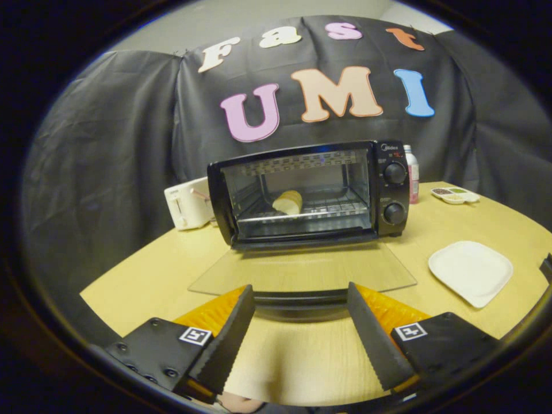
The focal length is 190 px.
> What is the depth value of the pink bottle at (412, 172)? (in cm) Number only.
43.4
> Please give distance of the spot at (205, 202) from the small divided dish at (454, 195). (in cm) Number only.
81.7
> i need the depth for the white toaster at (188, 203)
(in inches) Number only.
21.8
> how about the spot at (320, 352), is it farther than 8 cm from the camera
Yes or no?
Yes.
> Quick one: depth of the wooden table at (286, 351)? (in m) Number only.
0.136
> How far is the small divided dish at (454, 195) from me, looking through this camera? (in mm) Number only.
405
